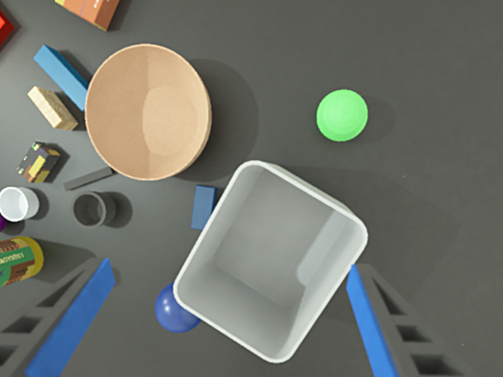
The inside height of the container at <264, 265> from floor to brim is 12.5 cm.
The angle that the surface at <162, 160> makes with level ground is 38 deg.
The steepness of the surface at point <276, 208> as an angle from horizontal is 0 deg.
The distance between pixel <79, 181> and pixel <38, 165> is 5.6 cm.
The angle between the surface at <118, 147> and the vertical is 33 deg.
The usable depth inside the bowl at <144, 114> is 5.4 cm.
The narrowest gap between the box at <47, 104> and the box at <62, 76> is 2.1 cm.
